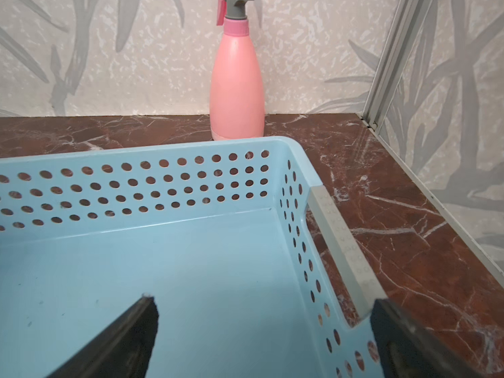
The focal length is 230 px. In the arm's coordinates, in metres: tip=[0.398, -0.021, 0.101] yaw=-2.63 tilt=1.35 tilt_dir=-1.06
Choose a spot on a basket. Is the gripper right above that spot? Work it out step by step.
Basket: pixel (79, 231)
Spot straight below the gripper: (263, 371)
Error right in the picture ≈ -0.182 m
Error up in the picture ≈ 0.099 m
Picture right, in the arm's axes = (cos(yaw), sin(yaw)) = (cos(-2.63), sin(-2.63)) = (-0.872, -0.490)
Picture up, in the arm's axes = (-sin(yaw), cos(yaw)) = (0.490, -0.872)
Move = error right * picture right + error up * picture up = -0.182 * (-0.872, -0.490) + 0.099 * (0.490, -0.872) = (0.207, 0.003) m
Goal = tip + move = (0.398, -0.021) + (0.207, 0.003) = (0.605, -0.018) m
Distance to move = sqrt(0.207^2 + 0.003^2) = 0.207 m
Lined up (within 0.02 m)? 0.207 >= 0.02, so no
